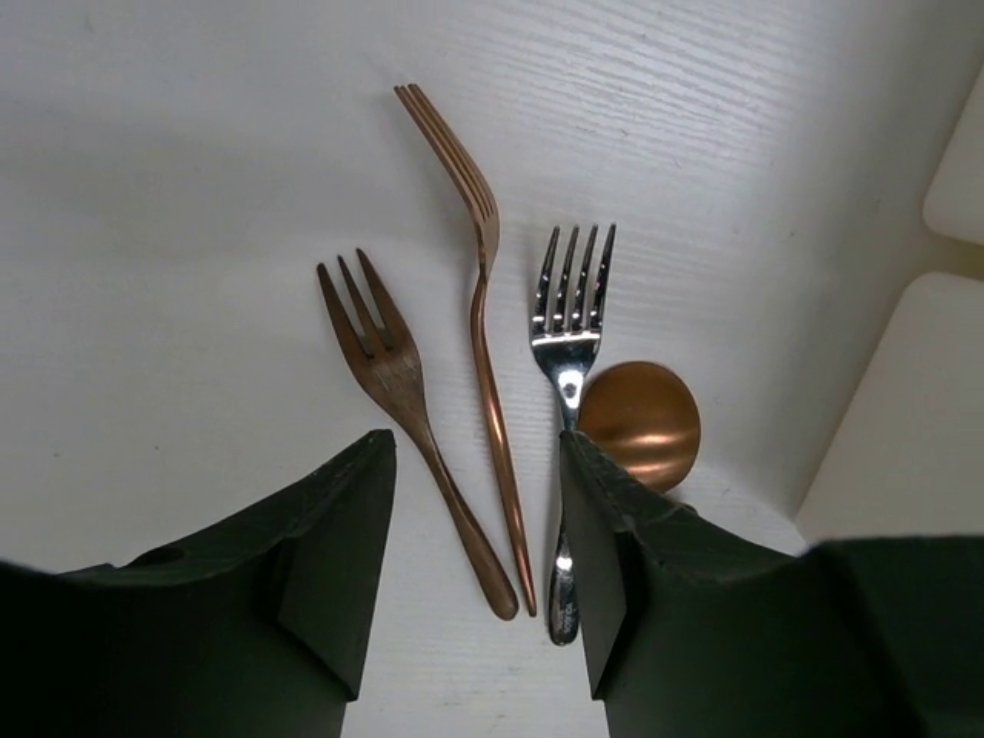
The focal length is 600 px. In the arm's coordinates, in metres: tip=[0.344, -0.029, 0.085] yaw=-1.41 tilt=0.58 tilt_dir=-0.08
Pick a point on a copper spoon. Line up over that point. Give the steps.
Copper spoon: pixel (640, 414)
Where the gripper would land: (448, 357)
Error right in the picture ≈ 0.073 m
Error up in the picture ≈ -0.026 m
Picture right, in the arm's axes = (cos(yaw), sin(yaw)) = (cos(-1.41), sin(-1.41)) = (0.160, -0.987)
Picture up, in the arm's axes = (-sin(yaw), cos(yaw)) = (0.987, 0.160)
Move = error right × picture right + error up × picture up = 0.073 × (0.160, -0.987) + (-0.026) × (0.987, 0.160) = (-0.014, -0.076) m
New position = tip + move = (0.344, -0.029) + (-0.014, -0.076) = (0.330, -0.105) m
Distance to move = √((-0.014)² + (-0.076)²) = 0.077 m
Lined up already (within 0.02 m)? 0.077 ≥ 0.02, so no
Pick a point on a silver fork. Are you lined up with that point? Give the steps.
Silver fork: pixel (565, 331)
Where the gripper would land: (448, 357)
Error right in the picture ≈ 0.042 m
Error up in the picture ≈ 0.008 m
Picture right, in the arm's axes = (cos(yaw), sin(yaw)) = (cos(-1.41), sin(-1.41)) = (0.160, -0.987)
Picture up, in the arm's axes = (-sin(yaw), cos(yaw)) = (0.987, 0.160)
Move = error right × picture right + error up × picture up = 0.042 × (0.160, -0.987) + 0.008 × (0.987, 0.160) = (0.015, -0.040) m
New position = tip + move = (0.344, -0.029) + (0.015, -0.040) = (0.359, -0.069) m
Distance to move = √(0.015² + (-0.040)²) = 0.043 m
Lined up (within 0.02 m)? 0.043 ≥ 0.02, so no
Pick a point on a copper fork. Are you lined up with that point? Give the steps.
Copper fork: pixel (477, 192)
Where the gripper would land: (448, 357)
Error right in the picture ≈ 0.010 m
Error up in the picture ≈ 0.057 m
Picture right, in the arm's axes = (cos(yaw), sin(yaw)) = (cos(-1.41), sin(-1.41)) = (0.160, -0.987)
Picture up, in the arm's axes = (-sin(yaw), cos(yaw)) = (0.987, 0.160)
Move = error right × picture right + error up × picture up = 0.010 × (0.160, -0.987) + 0.057 × (0.987, 0.160) = (0.058, -0.001) m
New position = tip + move = (0.344, -0.029) + (0.058, -0.001) = (0.402, -0.030) m
Distance to move = √(0.058² + (-0.001)²) = 0.058 m
Lined up (within 0.02 m)? 0.058 ≥ 0.02, so no
